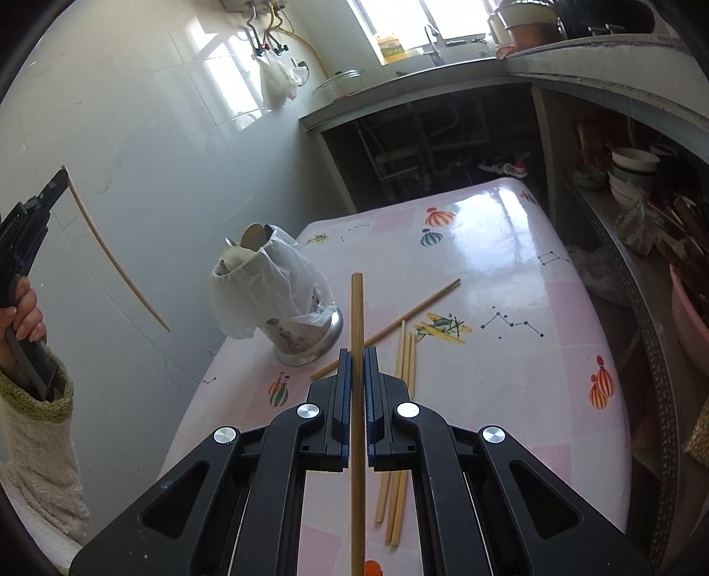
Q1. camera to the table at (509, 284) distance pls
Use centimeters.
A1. I'd say 31.8 cm.

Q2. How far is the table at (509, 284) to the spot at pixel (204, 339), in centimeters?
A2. About 74.8 cm, straight-line.

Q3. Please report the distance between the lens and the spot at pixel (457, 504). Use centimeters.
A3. The camera is 4.2 cm from the spot at pixel (457, 504).

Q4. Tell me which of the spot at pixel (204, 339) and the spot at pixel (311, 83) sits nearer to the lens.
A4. The spot at pixel (204, 339).

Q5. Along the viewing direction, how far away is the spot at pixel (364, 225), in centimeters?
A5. Close to 61.0 cm.

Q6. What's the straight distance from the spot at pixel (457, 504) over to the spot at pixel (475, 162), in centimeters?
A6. Roughly 153.1 cm.

